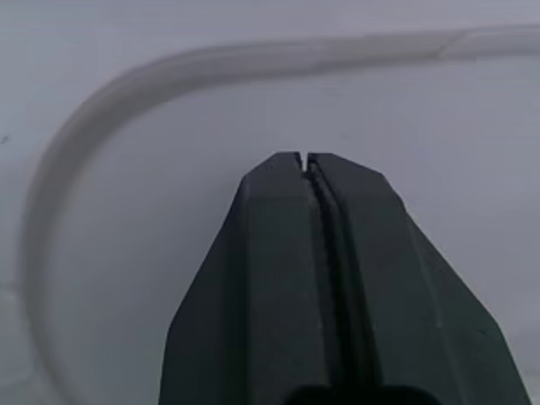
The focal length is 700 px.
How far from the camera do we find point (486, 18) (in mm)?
130

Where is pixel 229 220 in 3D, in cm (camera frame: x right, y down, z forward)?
(-0.4, 0.2, 7.6)

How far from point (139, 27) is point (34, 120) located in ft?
0.070

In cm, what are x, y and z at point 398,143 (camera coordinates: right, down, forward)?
(2.2, -1.0, 12.1)

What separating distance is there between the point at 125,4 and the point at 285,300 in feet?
0.182

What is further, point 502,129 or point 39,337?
point 502,129

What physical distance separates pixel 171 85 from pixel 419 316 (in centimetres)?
5.3

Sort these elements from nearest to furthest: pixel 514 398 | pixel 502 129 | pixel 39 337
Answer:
pixel 514 398
pixel 39 337
pixel 502 129

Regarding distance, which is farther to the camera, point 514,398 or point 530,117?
point 530,117

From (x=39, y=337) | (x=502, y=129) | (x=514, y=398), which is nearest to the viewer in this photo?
(x=514, y=398)

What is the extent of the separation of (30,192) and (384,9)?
6.7 cm

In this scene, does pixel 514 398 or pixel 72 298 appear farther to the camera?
pixel 72 298

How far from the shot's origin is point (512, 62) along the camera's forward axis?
13.4cm

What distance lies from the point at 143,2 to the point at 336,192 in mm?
44

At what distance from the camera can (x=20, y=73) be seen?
9.1cm

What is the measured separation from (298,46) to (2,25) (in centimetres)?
4.5

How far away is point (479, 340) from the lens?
67 millimetres

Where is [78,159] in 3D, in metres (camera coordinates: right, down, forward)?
(-0.026, -0.006, 0.094)

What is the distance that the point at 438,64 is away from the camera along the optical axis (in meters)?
0.125

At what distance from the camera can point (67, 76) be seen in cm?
9.3

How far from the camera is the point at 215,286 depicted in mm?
70

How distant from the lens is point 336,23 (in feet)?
0.372

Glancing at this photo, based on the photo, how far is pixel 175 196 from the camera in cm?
10.2
